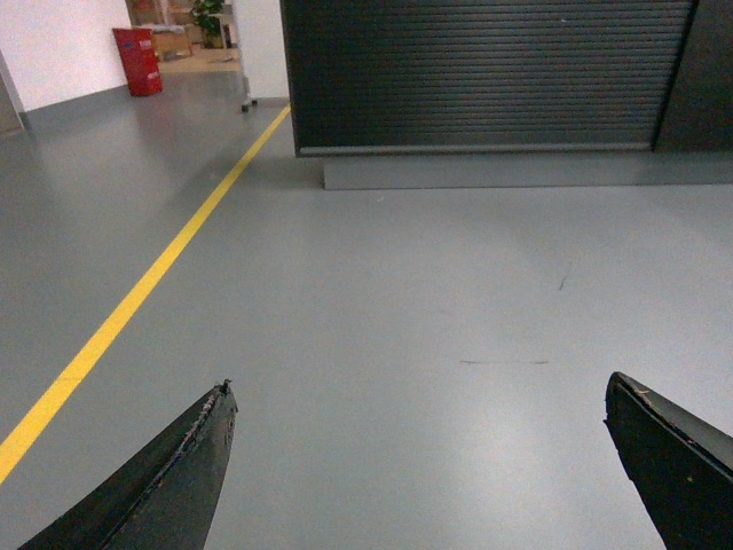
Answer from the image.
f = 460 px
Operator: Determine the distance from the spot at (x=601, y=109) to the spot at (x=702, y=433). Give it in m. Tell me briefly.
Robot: Straight line: 1.80 meters.
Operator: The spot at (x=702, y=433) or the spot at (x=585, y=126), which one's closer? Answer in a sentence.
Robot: It looks like the spot at (x=702, y=433) is nearer.
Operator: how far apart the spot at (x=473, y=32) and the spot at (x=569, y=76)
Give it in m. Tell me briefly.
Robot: Looks like 0.36 meters.
